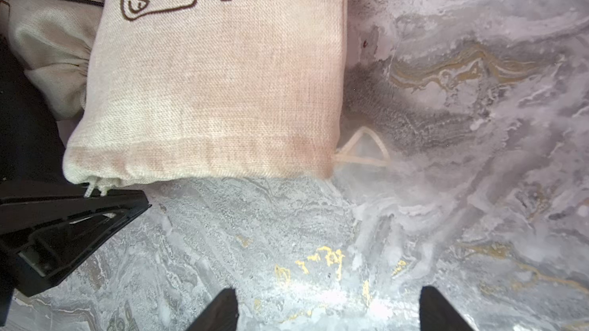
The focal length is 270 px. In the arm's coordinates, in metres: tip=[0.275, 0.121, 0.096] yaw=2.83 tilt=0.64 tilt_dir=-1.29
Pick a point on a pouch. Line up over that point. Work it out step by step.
Pouch: pixel (223, 82)
Spot straight below the gripper: (377, 242)
Gap right in the picture ≈ -0.070 m
Gap up in the picture ≈ 0.088 m
Picture right, in the arm's axes = (cos(yaw), sin(yaw)) = (cos(2.83), sin(2.83)) = (-0.952, 0.307)
Picture up, in the arm's axes = (-sin(yaw), cos(yaw)) = (-0.307, -0.952)
Move = gap right × picture right + gap up × picture up = -0.070 × (-0.952, 0.307) + 0.088 × (-0.307, -0.952) = (0.040, -0.105) m
Goal = tip + move = (0.275, 0.121) + (0.040, -0.105) = (0.315, 0.016) m
Distance to move = √(0.040² + (-0.105)²) = 0.112 m
Lined up to begin with (within 0.02 m)? 0.112 ≥ 0.02, so no
